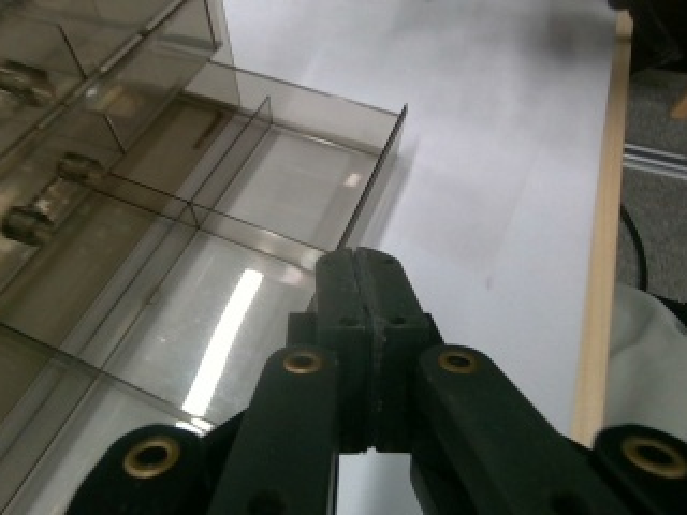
Pixel (434, 290) appears at a camera distance of 19.3 cm.
Out of pixel (404, 48) and pixel (230, 402), the one further from the camera is pixel (404, 48).
Pixel (211, 305) and pixel (565, 164) sit about 18.1 cm from each other.
The straight-line distance between pixel (314, 69) and pixel (404, 48) is 5.8 cm.
When pixel (211, 305) and pixel (314, 69) are compared by camera distance, the farther is pixel (314, 69).
The distance of pixel (230, 402) from pixel (434, 290) is about 9.1 cm.
